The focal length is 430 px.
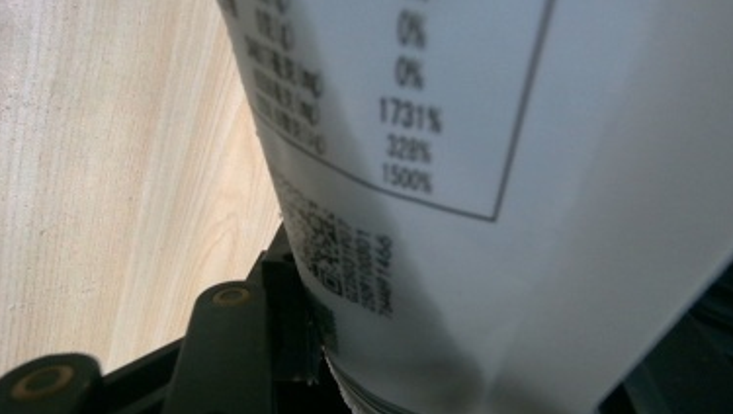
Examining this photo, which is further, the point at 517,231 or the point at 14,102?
the point at 14,102

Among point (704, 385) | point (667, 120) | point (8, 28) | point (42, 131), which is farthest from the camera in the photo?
point (42, 131)

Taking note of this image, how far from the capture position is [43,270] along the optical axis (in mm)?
173

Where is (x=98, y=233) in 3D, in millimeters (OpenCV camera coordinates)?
(-118, 12, 188)

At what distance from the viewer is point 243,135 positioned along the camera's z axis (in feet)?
0.788

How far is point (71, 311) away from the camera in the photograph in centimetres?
19.3

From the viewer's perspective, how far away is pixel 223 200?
25.0cm

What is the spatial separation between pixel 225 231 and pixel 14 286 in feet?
0.366

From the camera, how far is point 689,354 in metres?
0.063

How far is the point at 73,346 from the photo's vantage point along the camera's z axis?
20.3cm

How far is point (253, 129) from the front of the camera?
24.4 centimetres

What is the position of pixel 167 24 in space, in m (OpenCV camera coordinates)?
(-0.081, -0.074, 0.172)

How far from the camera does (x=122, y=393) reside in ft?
0.229

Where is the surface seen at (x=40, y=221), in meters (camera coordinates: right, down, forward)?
(-0.125, 0.006, 0.163)

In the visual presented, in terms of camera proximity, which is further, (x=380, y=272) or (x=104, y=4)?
(x=104, y=4)

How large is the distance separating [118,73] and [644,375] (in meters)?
0.187

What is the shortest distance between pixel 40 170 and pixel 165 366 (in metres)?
0.123

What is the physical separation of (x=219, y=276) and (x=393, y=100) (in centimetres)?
26.3

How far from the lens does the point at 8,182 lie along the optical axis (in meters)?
0.148

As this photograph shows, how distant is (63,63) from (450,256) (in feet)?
0.515

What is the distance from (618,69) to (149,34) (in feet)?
0.586

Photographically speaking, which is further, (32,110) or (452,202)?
(32,110)

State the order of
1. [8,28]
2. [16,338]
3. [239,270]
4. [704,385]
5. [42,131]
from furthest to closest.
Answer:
[239,270] → [16,338] → [42,131] → [8,28] → [704,385]
